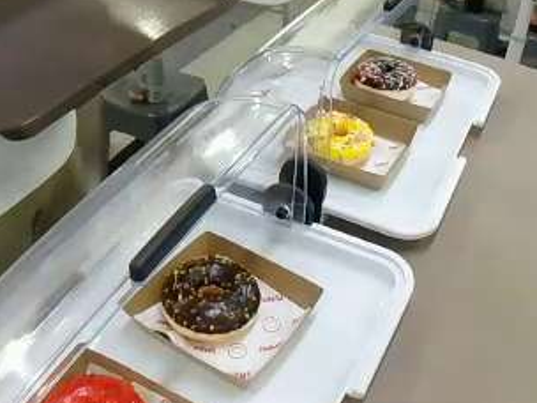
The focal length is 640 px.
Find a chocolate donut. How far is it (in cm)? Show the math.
Location: (212, 297)
Edges: (161, 298), (258, 298)
Apparent span = 258 − 161 = 97 px
Physical span ≈ 9.0 cm
Depth = focal length × physical span / apparent span = 640 × 9.0 / 97 = 59.4 cm
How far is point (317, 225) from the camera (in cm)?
67.4
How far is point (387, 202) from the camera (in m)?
0.74
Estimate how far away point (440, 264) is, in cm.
69.2
